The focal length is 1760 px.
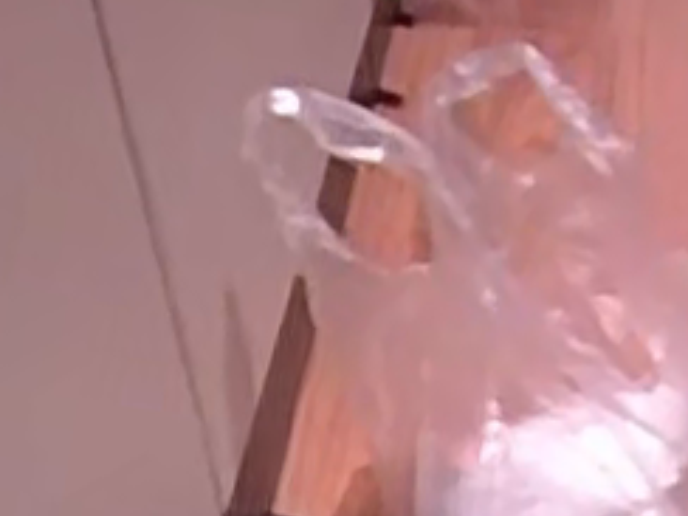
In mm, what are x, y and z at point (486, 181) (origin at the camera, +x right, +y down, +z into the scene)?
(53, -29, 658)

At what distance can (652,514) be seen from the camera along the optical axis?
2.329ft

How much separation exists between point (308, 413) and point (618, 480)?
0.15 metres

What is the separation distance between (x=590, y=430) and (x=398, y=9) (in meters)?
0.41

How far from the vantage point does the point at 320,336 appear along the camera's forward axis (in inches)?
28.68

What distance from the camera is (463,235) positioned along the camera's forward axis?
65.1 cm

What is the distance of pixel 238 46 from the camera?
1.19 metres

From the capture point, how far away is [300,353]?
2.412ft

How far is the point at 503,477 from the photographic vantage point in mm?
706

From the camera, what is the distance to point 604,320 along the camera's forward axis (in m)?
0.72

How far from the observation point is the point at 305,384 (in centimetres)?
76.5

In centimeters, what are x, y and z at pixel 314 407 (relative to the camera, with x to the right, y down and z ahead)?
(-1.3, 6.7, 78.4)

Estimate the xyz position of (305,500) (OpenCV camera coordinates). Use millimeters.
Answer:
(-18, 116, 841)

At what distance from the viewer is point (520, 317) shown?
66.7cm

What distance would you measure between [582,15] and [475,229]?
425mm
